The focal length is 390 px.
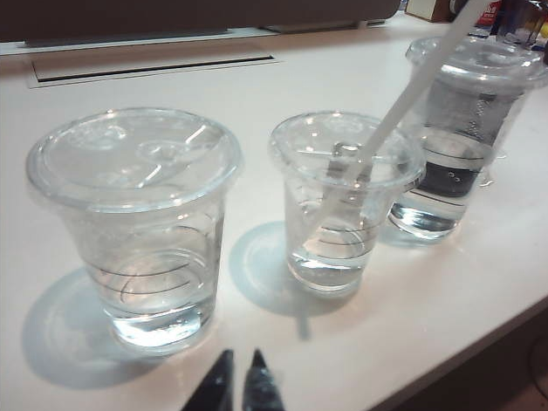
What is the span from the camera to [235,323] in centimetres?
26.4

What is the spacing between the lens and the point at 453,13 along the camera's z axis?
1.080m

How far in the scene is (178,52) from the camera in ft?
2.313

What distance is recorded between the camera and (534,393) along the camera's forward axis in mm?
1014

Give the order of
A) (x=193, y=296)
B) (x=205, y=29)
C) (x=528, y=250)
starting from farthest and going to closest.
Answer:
1. (x=205, y=29)
2. (x=528, y=250)
3. (x=193, y=296)

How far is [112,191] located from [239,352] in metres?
0.133

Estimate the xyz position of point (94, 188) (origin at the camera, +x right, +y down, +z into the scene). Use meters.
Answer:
(-0.076, -0.007, 0.170)

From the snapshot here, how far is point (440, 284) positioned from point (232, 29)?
72.1 centimetres

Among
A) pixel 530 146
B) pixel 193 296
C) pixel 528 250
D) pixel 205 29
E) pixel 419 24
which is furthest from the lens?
pixel 419 24

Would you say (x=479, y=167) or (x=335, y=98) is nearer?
(x=479, y=167)

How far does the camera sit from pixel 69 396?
0.720ft

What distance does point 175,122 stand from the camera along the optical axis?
21.3 centimetres

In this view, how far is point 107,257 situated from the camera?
18.5 centimetres

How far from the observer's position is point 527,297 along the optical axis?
0.298 meters

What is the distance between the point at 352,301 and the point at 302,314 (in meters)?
0.040

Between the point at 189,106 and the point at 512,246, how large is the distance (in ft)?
1.334

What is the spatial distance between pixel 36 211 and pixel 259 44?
1.875 ft

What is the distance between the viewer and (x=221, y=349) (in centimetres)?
24.8

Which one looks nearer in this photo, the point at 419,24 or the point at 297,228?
the point at 297,228

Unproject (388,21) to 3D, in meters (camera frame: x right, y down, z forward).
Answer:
(0.302, -0.484, 1.043)

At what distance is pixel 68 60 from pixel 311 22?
1.640 ft

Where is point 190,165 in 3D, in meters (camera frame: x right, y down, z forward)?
(-0.039, -0.019, 0.188)
